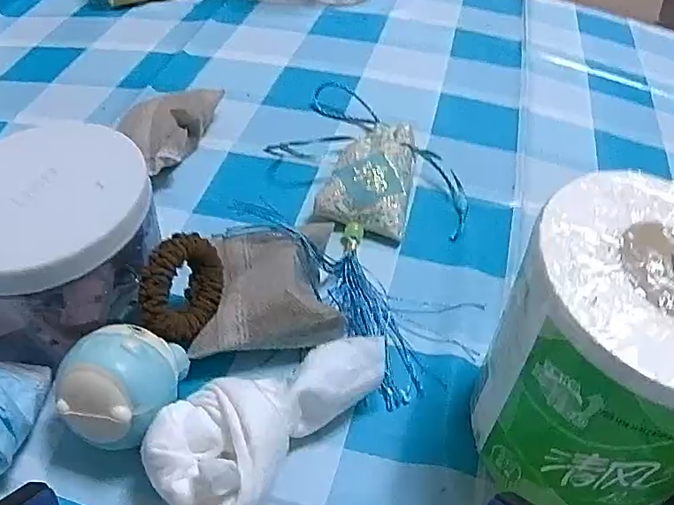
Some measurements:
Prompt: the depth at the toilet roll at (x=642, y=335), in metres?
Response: Depth: 0.165 metres.

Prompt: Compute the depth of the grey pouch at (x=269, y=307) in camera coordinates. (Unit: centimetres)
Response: About 26.9 centimetres.

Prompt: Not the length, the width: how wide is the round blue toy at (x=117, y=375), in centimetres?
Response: The round blue toy at (x=117, y=375): about 4.0 centimetres.

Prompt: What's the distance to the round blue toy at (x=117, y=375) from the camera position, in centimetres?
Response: The camera is 22.7 centimetres from the round blue toy at (x=117, y=375).

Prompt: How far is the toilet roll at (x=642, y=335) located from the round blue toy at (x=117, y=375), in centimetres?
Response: Straight line: 17.1 centimetres.

